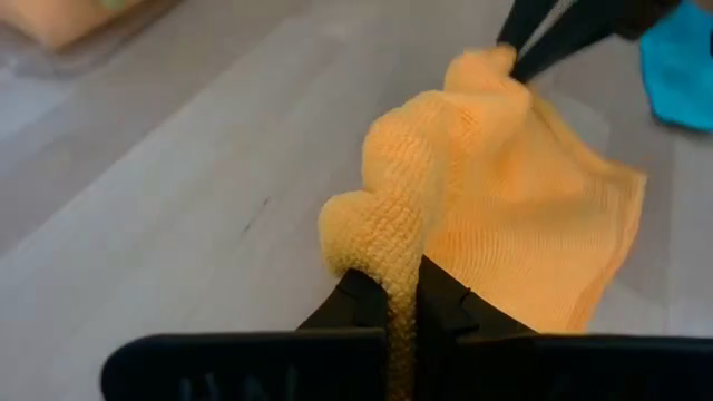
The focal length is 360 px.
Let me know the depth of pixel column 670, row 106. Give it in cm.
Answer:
Somewhere near 26.5 centimetres.
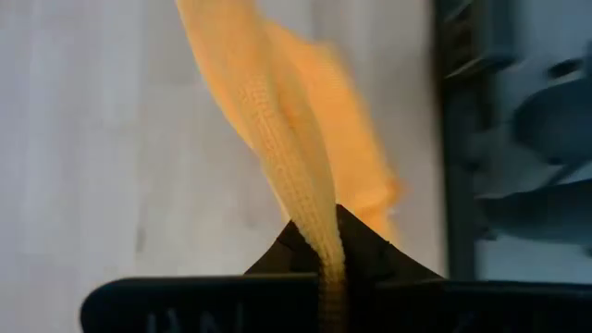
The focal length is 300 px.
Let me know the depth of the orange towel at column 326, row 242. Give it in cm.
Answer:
Somewhere near 7.5 centimetres.
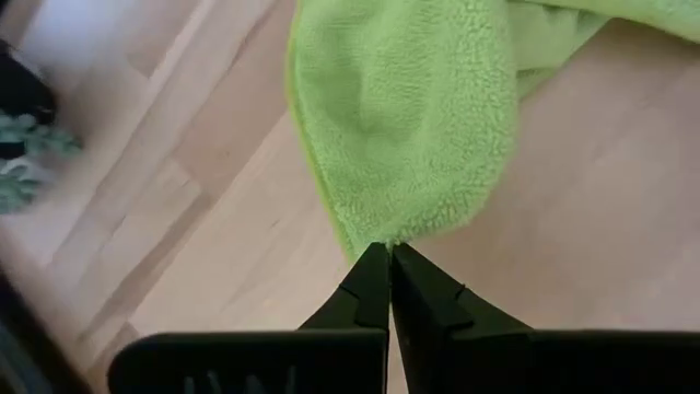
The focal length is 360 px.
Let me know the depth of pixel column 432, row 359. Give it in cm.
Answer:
Somewhere near 6.4 centimetres.
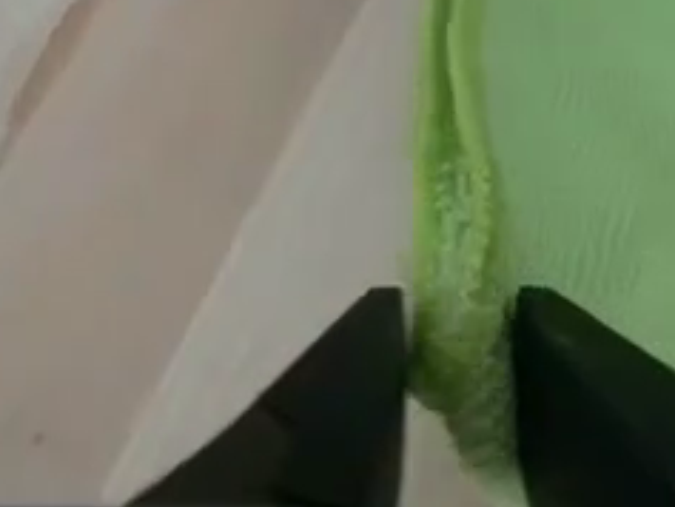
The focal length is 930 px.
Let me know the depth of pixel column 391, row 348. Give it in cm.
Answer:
Somewhere near 8.8 centimetres.
